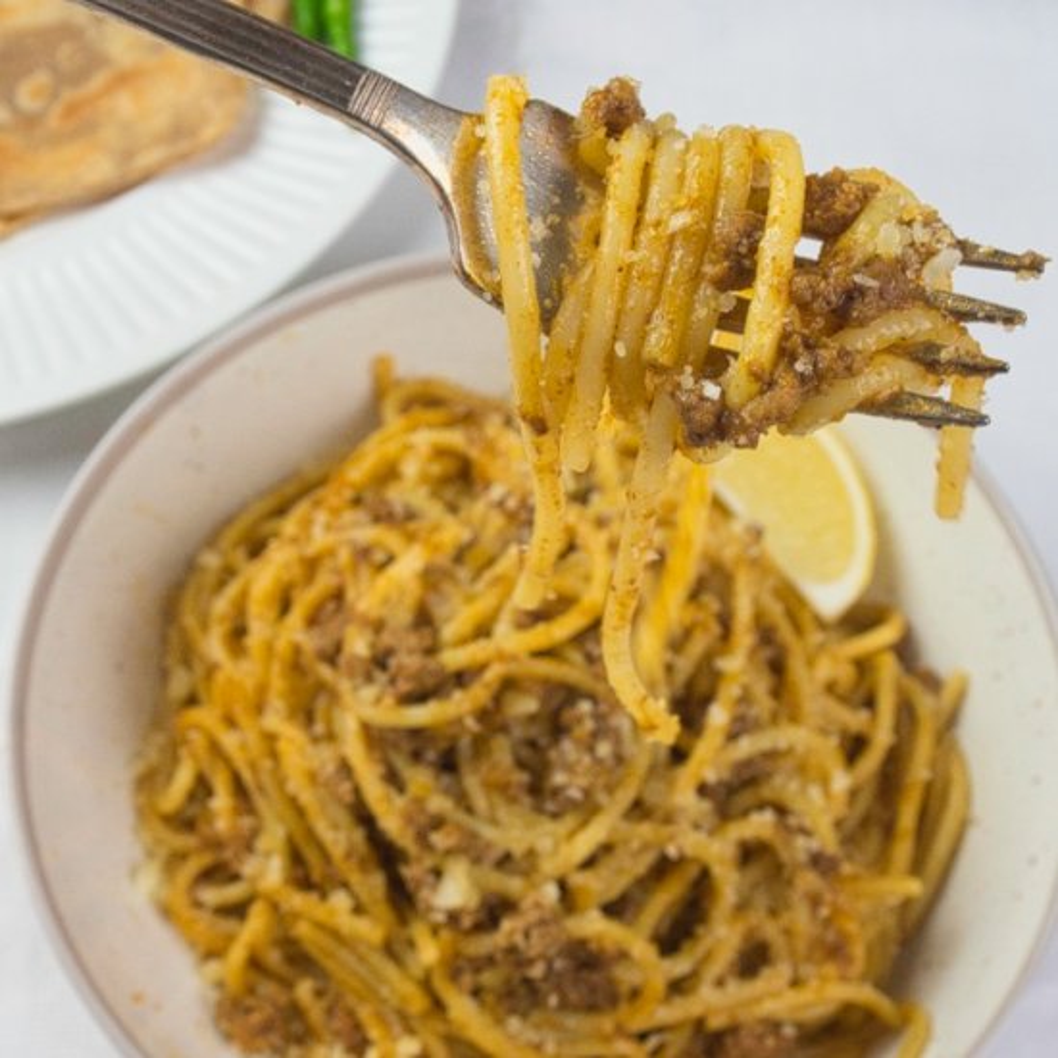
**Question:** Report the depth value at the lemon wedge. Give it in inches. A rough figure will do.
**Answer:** ~17in

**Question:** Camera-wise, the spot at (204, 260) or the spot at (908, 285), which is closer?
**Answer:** the spot at (908, 285)

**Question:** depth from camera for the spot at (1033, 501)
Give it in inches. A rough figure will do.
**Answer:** ~20in

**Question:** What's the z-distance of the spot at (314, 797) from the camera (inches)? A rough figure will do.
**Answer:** ~17in

